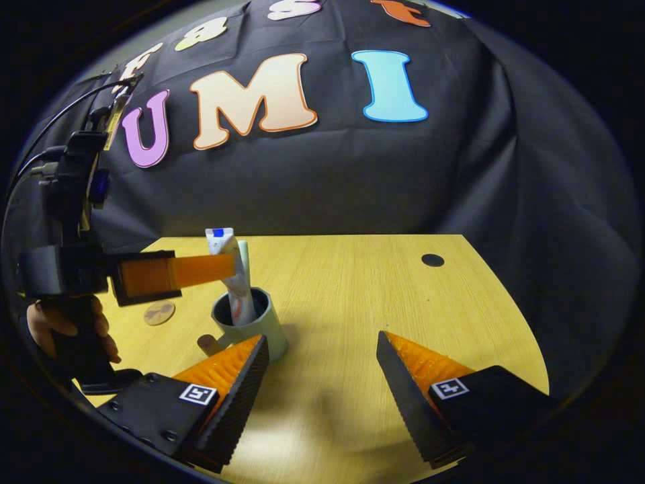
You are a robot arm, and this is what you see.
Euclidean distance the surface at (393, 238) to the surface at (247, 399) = 54.8 cm.
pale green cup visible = 1.
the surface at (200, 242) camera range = 63.6 cm.
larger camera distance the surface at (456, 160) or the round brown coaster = The surface at (456, 160).
